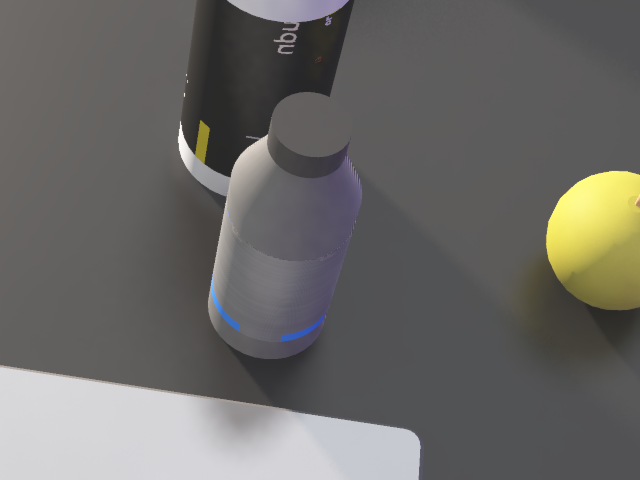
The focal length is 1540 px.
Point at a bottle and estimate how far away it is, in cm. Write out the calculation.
Location: (285, 230)
Edges: (224, 213), (350, 237)
Size in the image = √((350 − 224)² + (237 − 213)²) = 128 px
True size ≈ 5.0 cm
Depth = focal length × true size ÷ size in the image = 1540 × 5.0 ÷ 128 = 60.2 cm
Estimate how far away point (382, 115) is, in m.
0.739
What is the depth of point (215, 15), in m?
0.613
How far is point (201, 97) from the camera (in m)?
0.658
